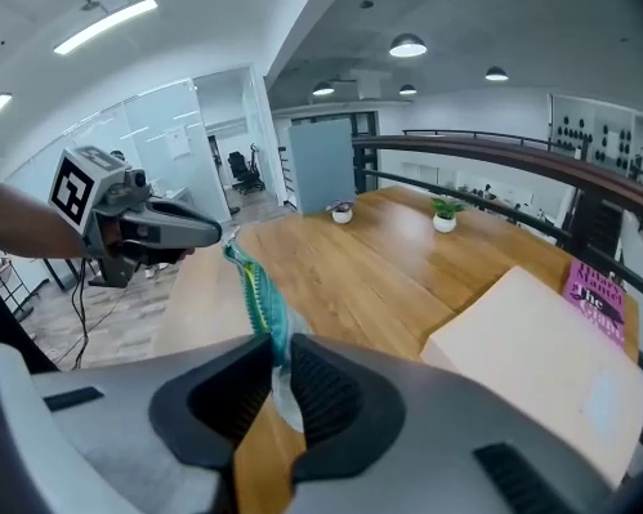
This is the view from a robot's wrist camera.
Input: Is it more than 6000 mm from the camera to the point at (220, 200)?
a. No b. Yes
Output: a. No
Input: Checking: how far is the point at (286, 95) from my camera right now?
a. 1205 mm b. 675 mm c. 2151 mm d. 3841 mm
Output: d. 3841 mm
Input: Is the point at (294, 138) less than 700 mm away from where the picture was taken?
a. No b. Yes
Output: b. Yes
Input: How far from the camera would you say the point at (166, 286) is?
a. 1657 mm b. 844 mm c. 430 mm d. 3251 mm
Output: a. 1657 mm
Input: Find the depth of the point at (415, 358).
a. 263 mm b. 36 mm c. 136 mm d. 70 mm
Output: a. 263 mm
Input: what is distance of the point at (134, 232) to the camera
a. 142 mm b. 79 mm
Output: a. 142 mm
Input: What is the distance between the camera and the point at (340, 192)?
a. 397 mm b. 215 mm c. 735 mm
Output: c. 735 mm
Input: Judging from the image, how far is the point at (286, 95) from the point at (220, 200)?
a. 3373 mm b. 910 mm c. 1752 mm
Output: a. 3373 mm
